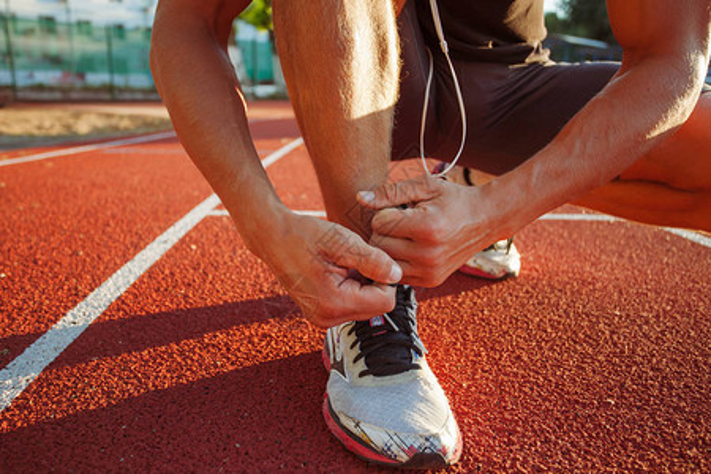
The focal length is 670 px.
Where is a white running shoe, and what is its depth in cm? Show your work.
Position in the image: (387, 392)
Endpoints: (359, 321), (419, 468)
Size in pixels = √((419 - 359)² + (468 - 321)²) = 159 px
Real size ≈ 13.0 cm
Depth = focal length × real size / size in pixels = 670 × 13.0 / 159 = 54.8 cm
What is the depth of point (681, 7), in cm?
52.0
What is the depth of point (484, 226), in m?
0.51
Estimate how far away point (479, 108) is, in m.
0.70
